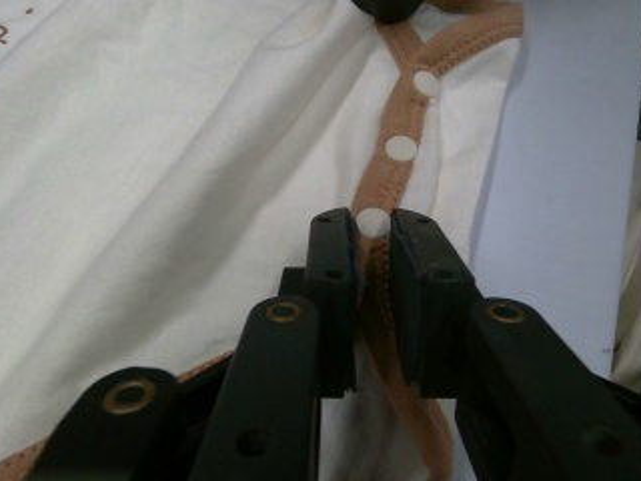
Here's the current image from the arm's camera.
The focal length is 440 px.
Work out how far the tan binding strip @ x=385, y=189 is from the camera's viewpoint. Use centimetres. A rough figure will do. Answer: 11 centimeters
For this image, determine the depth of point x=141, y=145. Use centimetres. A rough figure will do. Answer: 13 centimeters
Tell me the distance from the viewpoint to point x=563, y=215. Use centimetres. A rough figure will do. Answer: 12 centimeters
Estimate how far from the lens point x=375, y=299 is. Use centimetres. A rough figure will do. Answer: 9 centimeters
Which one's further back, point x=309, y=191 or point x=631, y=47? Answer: Point x=631, y=47
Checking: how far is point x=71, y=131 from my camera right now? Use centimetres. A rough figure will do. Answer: 13 centimeters
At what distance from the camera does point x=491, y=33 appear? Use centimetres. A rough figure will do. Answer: 14 centimeters
